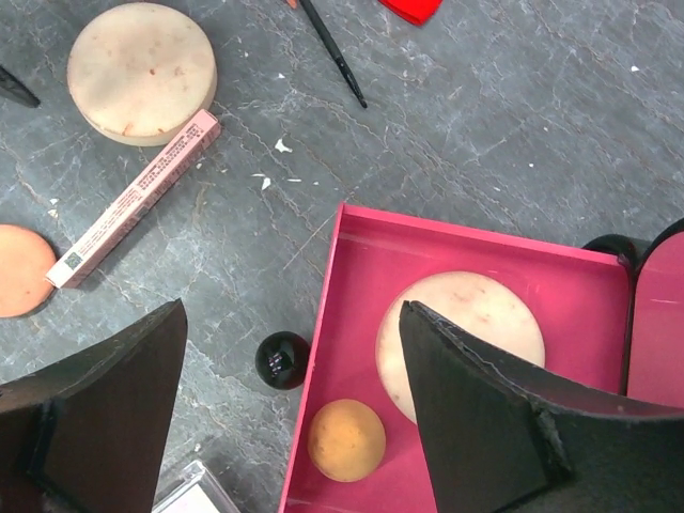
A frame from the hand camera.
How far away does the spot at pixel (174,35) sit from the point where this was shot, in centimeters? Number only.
27.0

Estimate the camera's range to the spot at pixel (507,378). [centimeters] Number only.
8.6

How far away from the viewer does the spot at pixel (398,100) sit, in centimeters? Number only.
29.5

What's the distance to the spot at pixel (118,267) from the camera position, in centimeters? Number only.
26.1

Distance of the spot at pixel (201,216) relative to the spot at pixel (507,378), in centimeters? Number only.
22.2

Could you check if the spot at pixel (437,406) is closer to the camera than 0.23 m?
Yes

